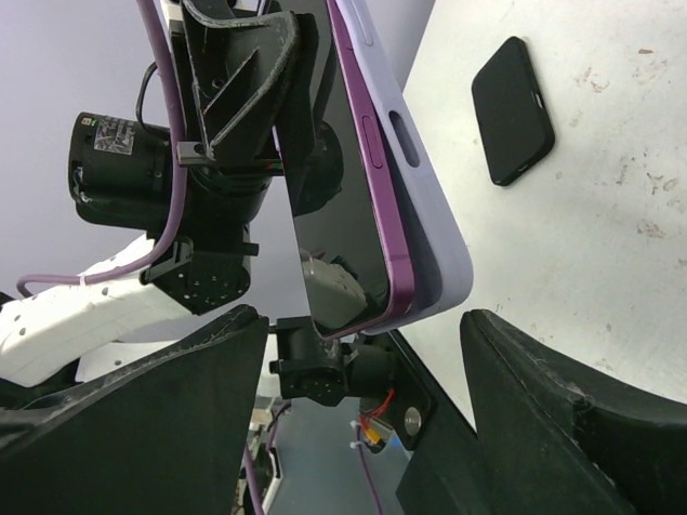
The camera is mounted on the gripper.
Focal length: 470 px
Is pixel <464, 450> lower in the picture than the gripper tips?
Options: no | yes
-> yes
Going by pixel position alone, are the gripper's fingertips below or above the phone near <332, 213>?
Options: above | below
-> below
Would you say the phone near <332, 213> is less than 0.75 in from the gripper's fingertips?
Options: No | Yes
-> No
